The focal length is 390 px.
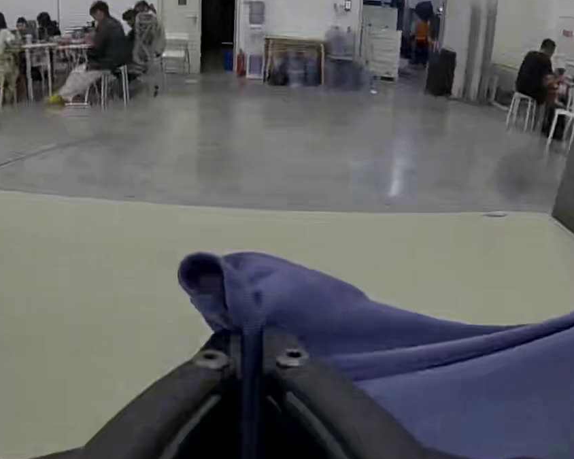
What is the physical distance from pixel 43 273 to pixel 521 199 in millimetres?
3235

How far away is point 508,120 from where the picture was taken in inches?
201.15

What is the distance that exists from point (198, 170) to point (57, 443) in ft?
8.204

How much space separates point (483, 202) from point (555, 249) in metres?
1.944

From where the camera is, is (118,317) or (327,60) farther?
(327,60)

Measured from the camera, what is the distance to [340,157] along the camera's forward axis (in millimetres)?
3285

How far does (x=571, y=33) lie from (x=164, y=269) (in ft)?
26.883

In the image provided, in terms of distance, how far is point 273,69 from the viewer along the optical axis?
5818mm

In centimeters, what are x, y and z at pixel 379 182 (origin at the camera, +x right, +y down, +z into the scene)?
(70.6, -34.3, 289.6)

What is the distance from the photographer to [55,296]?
2.197 feet

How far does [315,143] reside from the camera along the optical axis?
351.7cm

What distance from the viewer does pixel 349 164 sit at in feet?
10.313

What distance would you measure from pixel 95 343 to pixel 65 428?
17.4cm

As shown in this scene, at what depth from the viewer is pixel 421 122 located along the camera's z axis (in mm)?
4502

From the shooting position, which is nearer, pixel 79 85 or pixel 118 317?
pixel 118 317

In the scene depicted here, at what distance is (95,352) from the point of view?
57.9 cm

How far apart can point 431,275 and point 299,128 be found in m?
3.233

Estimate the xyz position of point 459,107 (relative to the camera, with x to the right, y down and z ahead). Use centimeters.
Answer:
(270.5, -177.2, 542.8)

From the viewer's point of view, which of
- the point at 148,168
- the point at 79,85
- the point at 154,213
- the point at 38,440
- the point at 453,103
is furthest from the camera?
the point at 453,103

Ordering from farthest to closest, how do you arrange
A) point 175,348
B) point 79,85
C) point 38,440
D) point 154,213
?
point 79,85 > point 154,213 > point 175,348 > point 38,440

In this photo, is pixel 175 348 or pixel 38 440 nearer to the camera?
pixel 38 440

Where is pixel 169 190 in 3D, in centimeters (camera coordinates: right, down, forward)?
(-77.2, -24.4, 244.7)

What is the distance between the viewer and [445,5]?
5859 millimetres
